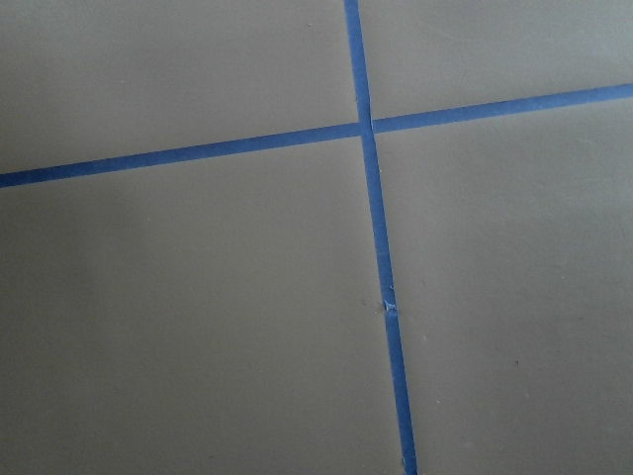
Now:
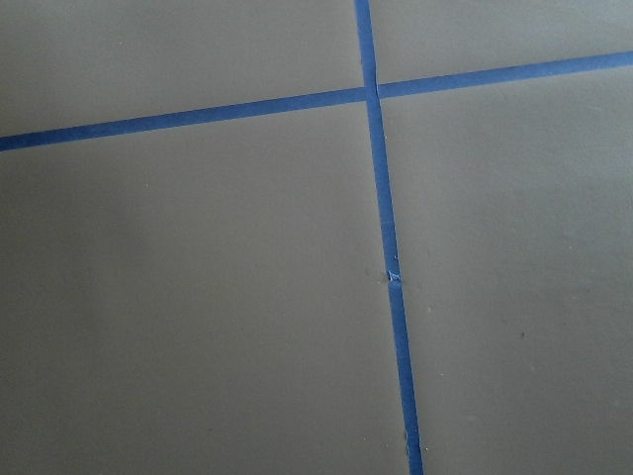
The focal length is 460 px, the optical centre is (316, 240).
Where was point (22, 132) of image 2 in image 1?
[27, 168]
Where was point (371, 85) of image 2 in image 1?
[365, 120]
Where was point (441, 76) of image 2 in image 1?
[434, 111]
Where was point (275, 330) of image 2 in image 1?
[274, 359]
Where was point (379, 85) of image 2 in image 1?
[373, 120]
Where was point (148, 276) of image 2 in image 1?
[150, 307]
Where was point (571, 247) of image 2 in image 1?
[563, 277]
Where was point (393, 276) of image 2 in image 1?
[389, 306]
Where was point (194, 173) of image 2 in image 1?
[194, 207]
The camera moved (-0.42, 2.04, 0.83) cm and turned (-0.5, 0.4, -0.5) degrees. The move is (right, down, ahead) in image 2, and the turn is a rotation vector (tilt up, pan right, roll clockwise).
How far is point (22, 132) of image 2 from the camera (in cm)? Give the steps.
Match in image 1: (27, 168)
Lens distortion: small
Without the rotation = (27, 168) rotated by (0.5, -0.4, 0.5) degrees = (23, 161)
Disparity in y = 161 − 132 = 29 px
Pixels from centre = 161 − 240 = -79 px
Depth = (focal length × move down − pixels from centre × move ahead) ÷ disparity = (460 × 2.04 − (-79) × 0.83) ÷ 29 = (938.4 − (-65.57)) ÷ 29 = 1003.97 ÷ 29 = 34.6 cm
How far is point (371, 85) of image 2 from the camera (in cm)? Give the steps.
Match in image 1: (365, 120)
Lens distortion: small
Without the rotation = (365, 120) rotated by (0.5, -0.4, 0.5) degrees = (363, 116)
Disparity in y = 116 − 85 = 31 px
Pixels from centre = 116 − 240 = -124 px
Depth = (focal length × move down − pixels from centre × move ahead) ÷ disparity = (460 × 2.04 − (-124) × 0.83) ÷ 31 = (938.4 − (-102.92)) ÷ 31 = 1041.32 ÷ 31 = 33.6 cm
